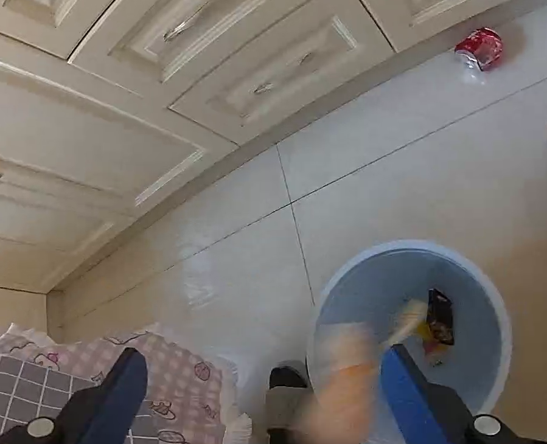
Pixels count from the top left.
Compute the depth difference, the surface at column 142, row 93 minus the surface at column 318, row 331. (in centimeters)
The surface at column 142, row 93 is farther by 18.9 cm.
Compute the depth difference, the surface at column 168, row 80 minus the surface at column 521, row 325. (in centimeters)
The surface at column 168, row 80 is farther by 12.0 cm.
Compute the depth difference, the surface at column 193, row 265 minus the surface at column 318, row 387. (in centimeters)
The surface at column 193, row 265 is farther by 57.4 cm.
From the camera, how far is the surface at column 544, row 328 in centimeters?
Close to 48.3 cm.
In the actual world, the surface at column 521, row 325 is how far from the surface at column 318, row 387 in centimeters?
About 36.9 cm.
